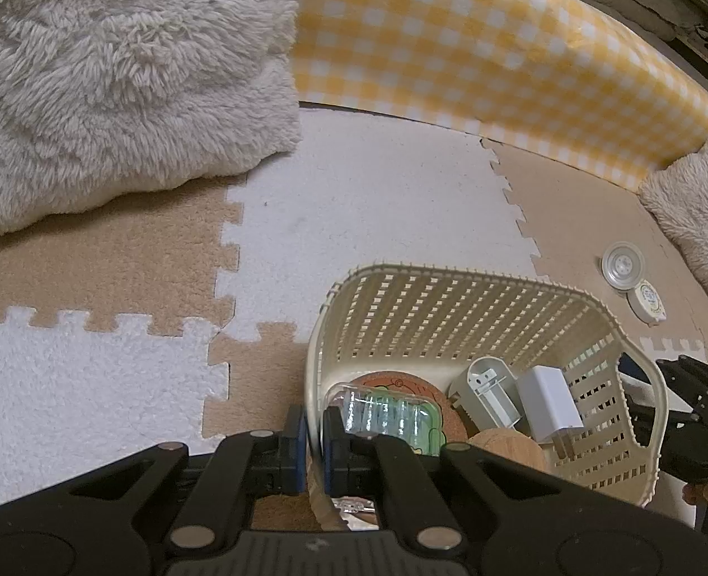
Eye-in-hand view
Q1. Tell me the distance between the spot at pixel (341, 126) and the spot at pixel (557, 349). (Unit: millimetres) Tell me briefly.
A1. It's about 313mm.

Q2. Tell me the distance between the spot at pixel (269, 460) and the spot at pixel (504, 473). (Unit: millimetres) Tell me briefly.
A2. It's about 57mm.

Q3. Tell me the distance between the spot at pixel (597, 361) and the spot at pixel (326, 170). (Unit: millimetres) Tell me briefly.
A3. It's about 283mm.

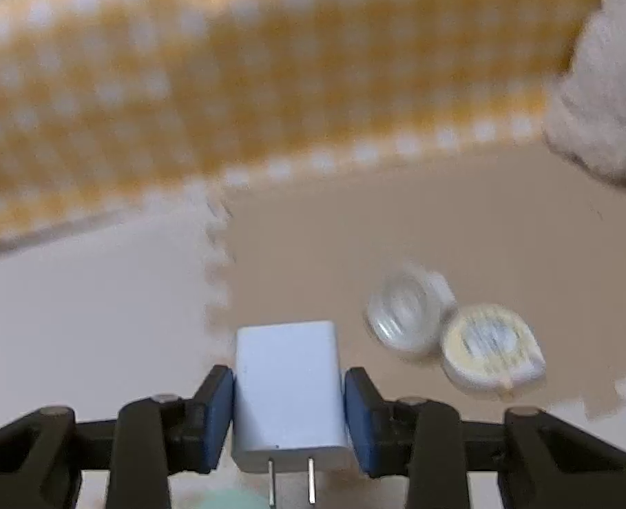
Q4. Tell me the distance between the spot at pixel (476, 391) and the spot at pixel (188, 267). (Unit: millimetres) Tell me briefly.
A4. It's about 232mm.

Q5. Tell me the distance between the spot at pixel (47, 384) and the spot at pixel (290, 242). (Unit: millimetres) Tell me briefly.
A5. It's about 207mm.

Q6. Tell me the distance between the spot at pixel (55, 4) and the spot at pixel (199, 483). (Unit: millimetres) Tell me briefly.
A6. It's about 348mm.

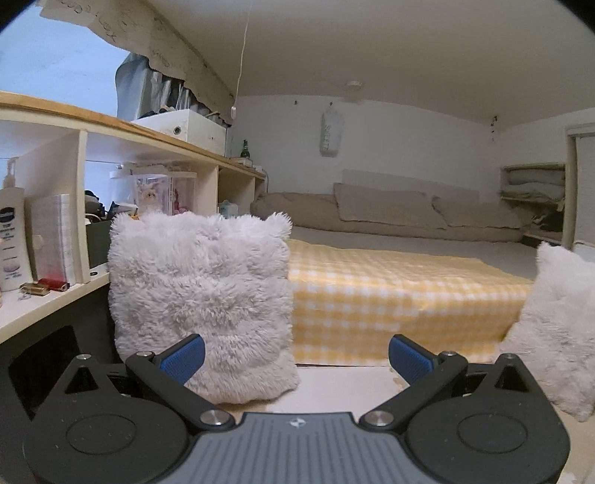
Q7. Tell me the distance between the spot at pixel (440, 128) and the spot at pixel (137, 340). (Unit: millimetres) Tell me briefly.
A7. It's about 2321mm.

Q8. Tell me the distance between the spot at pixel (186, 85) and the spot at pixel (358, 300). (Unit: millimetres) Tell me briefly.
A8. It's about 1273mm.

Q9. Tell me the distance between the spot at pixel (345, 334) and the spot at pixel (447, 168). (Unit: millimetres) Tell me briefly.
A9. It's about 1908mm.

